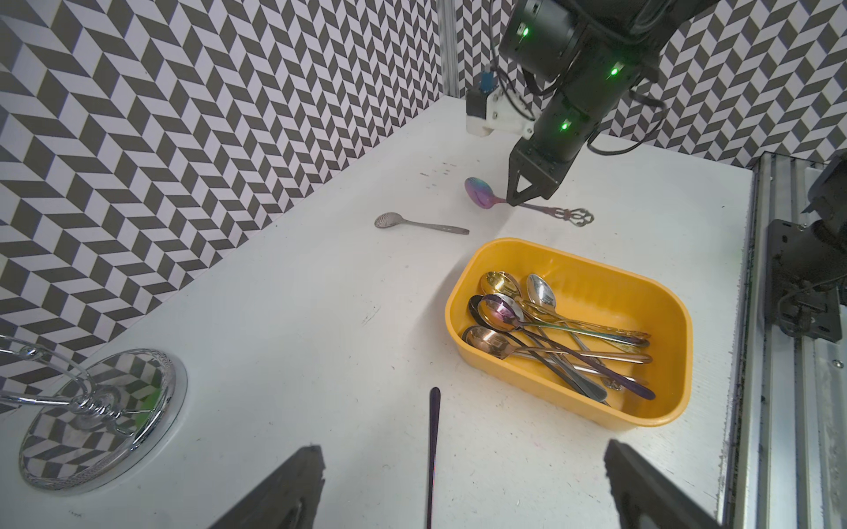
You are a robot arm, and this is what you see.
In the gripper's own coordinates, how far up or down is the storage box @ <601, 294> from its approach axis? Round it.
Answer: Go 9 centimeters down.
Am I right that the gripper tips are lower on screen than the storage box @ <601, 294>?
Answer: Yes.
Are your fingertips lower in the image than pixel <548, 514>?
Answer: No.
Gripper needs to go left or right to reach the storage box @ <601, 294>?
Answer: Going by the photo, right.
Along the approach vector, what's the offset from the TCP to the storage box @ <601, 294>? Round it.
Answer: Approximately 26 centimeters.
